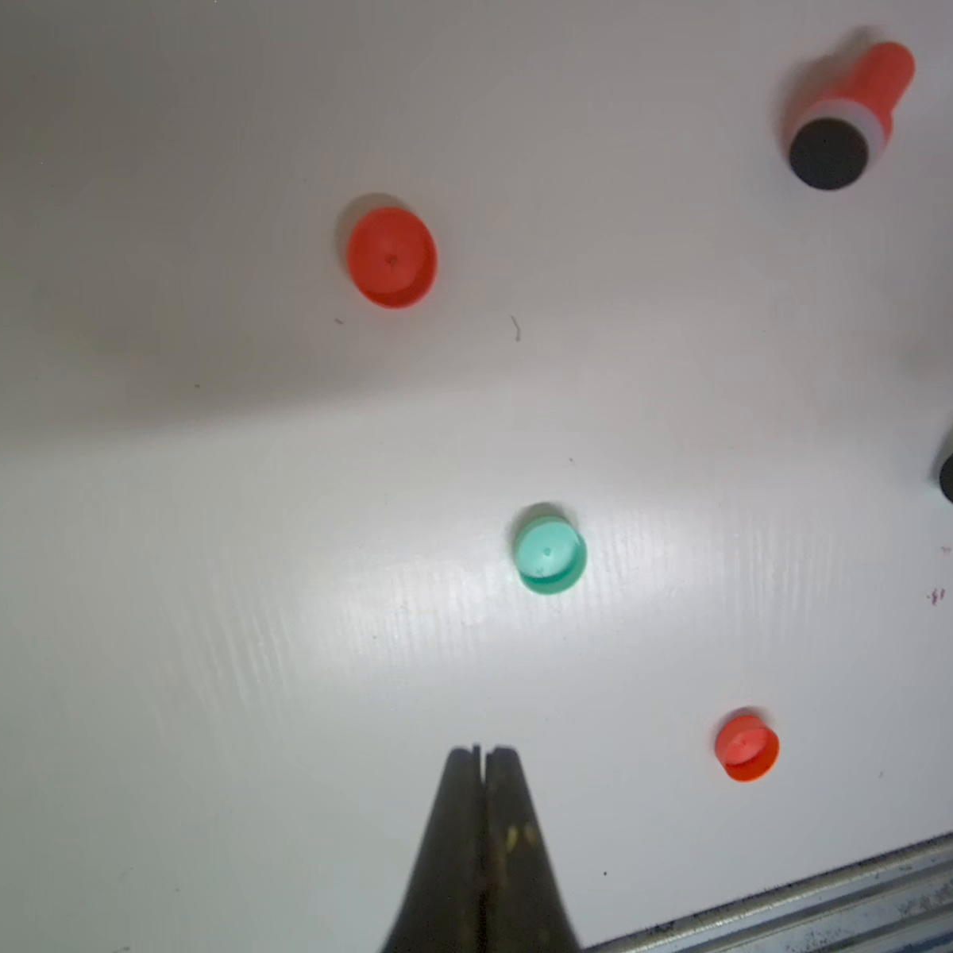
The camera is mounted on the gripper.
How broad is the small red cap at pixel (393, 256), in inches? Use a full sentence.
The true width of the small red cap at pixel (393, 256) is 1.1 in.
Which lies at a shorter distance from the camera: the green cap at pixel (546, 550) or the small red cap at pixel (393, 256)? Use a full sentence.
Comparing the green cap at pixel (546, 550) with the small red cap at pixel (393, 256), the nearer to the camera is the small red cap.
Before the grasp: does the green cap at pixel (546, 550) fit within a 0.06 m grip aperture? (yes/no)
yes
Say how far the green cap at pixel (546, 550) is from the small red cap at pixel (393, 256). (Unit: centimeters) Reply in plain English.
Straight-line distance, the green cap at pixel (546, 550) to the small red cap at pixel (393, 256): 10.6 cm.
